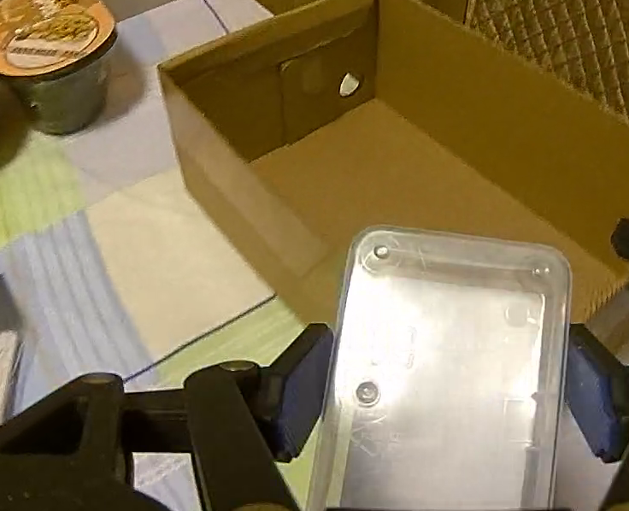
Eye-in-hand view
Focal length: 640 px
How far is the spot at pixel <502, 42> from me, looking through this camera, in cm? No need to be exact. Looks like 93cm.
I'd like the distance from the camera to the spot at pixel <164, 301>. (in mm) It's about 465mm away.
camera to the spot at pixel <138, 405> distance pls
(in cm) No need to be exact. Around 10cm.
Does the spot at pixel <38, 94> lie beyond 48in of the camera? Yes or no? No.
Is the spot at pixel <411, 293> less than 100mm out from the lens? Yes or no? No.
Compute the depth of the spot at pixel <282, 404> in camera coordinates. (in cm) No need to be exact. Maybe 11cm.
